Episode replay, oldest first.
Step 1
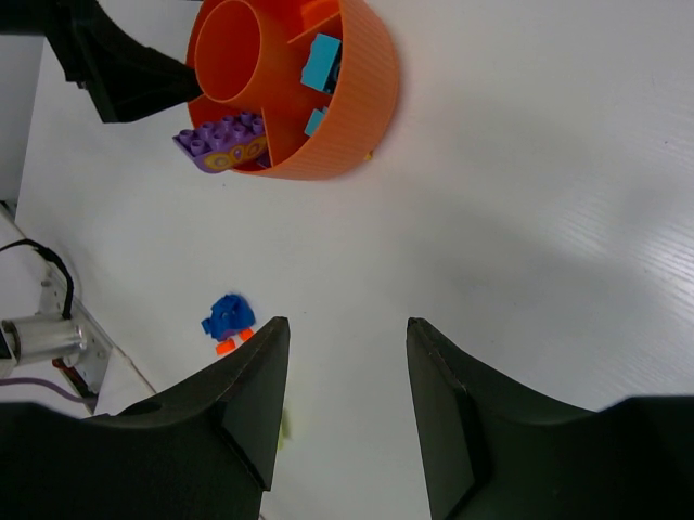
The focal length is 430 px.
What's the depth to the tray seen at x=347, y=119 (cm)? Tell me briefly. Around 27.3 centimetres.
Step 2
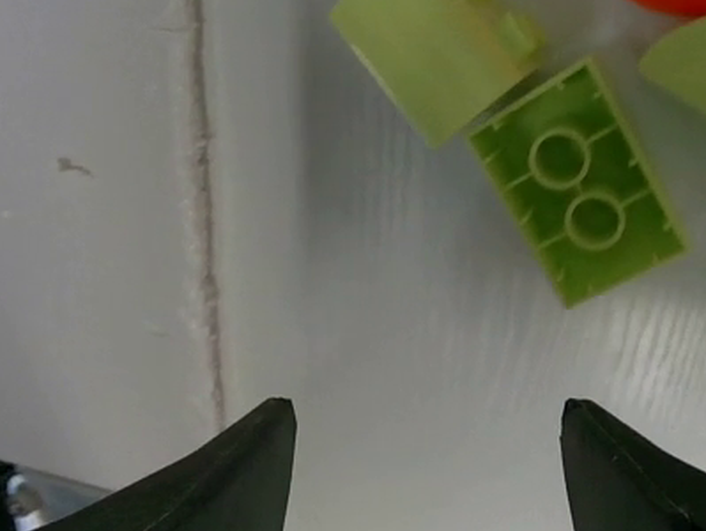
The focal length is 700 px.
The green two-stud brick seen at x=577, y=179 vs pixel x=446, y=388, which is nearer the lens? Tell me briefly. I'd say the green two-stud brick seen at x=577, y=179.
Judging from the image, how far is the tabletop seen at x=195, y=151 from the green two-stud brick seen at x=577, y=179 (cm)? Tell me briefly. It's about 10.7 centimetres.
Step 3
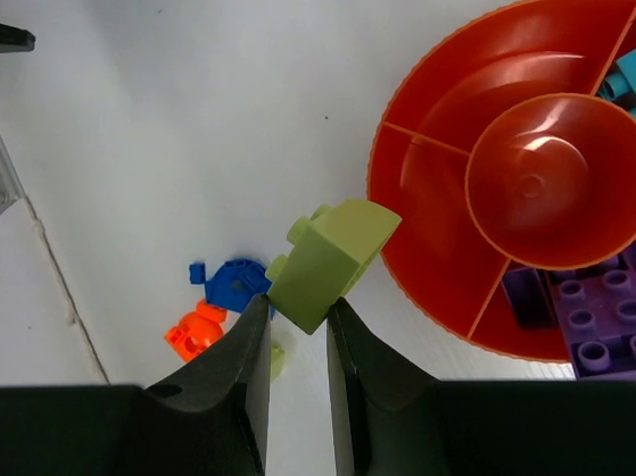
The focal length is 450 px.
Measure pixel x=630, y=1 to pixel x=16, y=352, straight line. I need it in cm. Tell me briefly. Roughly 52.4 centimetres in a straight line.
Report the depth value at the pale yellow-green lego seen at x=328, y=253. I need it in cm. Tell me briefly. Around 12.7 centimetres.
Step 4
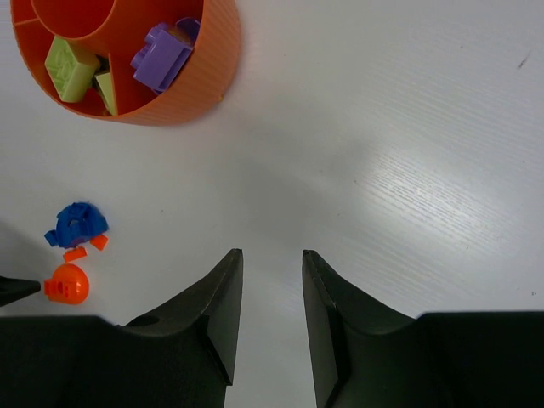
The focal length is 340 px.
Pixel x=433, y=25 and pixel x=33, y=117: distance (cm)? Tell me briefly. About 39.5 centimetres.
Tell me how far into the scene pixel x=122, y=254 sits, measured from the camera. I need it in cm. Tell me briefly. The depth is 34.9 centimetres.
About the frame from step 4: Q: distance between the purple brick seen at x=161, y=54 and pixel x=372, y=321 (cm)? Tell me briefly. It's about 18.1 centimetres.
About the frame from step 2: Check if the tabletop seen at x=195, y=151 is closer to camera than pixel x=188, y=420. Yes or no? Yes
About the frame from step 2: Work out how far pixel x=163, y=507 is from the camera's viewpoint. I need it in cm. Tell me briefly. The camera is 9.2 centimetres from pixel x=163, y=507.
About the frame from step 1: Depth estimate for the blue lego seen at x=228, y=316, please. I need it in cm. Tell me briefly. The depth is 43.2 centimetres.
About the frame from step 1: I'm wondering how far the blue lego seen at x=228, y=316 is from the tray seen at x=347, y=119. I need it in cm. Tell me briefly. roughly 24.9 centimetres
